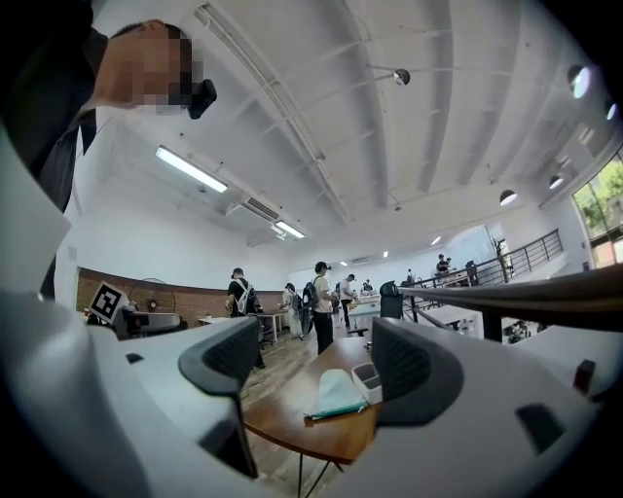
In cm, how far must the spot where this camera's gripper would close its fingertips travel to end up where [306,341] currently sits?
376.2

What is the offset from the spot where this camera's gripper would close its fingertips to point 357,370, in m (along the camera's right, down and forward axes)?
(0.172, 0.399, 0.313)

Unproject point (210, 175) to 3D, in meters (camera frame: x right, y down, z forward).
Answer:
(-1.524, -1.046, 1.839)

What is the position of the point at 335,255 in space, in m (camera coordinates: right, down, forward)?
(0.783, 0.352, 4.805)

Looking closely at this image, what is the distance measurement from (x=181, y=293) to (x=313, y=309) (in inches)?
103.69

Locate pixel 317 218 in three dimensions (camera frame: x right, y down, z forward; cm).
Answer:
(18.7, -81.1, 444.4)

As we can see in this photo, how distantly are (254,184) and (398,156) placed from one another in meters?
3.174

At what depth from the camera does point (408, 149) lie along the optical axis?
2.499 meters

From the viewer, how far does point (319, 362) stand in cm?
68.1

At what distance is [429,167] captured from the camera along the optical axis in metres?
2.914

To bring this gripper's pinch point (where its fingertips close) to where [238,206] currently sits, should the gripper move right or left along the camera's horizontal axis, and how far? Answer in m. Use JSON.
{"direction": "left", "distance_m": 1.327}

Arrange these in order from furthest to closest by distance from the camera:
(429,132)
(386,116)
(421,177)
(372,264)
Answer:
1. (372,264)
2. (421,177)
3. (429,132)
4. (386,116)

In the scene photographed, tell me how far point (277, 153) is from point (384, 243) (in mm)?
3760

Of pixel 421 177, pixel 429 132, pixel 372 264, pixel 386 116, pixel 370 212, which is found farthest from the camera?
pixel 372 264

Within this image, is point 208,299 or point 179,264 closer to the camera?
point 179,264

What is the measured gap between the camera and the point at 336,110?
1786 mm

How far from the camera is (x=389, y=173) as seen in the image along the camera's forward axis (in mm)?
2880

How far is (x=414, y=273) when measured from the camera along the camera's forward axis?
4623 mm

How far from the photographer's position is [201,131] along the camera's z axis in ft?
5.091

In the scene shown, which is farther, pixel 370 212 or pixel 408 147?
pixel 370 212

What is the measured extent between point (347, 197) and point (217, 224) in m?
3.463

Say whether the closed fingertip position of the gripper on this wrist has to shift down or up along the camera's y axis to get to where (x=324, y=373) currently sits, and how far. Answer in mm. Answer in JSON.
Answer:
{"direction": "down", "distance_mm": 433}

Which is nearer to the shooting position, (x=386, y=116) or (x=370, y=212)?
(x=386, y=116)

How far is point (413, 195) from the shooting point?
395.2cm

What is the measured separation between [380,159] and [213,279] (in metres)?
4.576

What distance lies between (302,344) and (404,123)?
4.977 m

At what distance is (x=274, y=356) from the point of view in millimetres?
2306
